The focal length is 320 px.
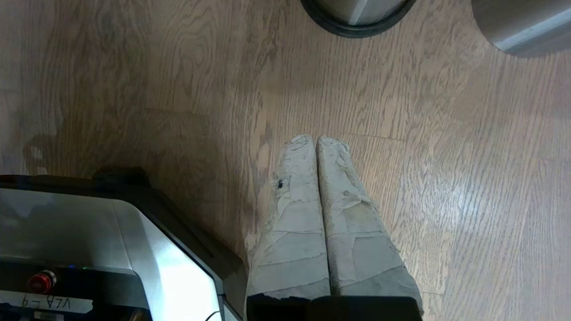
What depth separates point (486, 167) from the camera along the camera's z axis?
2.036 feet

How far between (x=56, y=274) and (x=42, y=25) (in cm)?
50.3

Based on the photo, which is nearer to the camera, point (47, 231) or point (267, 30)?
point (47, 231)

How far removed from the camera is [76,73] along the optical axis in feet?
2.085

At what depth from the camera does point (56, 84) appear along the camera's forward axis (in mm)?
639

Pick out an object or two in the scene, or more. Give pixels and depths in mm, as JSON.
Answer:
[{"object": "sleeve", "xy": [537, 20], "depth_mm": 490}]

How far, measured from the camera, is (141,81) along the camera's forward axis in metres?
0.631

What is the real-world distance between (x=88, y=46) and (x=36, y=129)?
0.206 metres

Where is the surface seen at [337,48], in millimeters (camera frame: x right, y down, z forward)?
(98, -214, 607)

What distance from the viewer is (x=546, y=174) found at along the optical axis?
617 mm

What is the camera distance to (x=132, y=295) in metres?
0.419

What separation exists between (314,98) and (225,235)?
0.335 m

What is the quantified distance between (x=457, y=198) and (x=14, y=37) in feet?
3.096

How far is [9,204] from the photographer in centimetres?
40.0

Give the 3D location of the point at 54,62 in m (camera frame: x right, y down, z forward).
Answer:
(-0.463, -0.197, 0.635)

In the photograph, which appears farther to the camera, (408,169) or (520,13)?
(408,169)

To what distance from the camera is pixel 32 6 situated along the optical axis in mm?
625
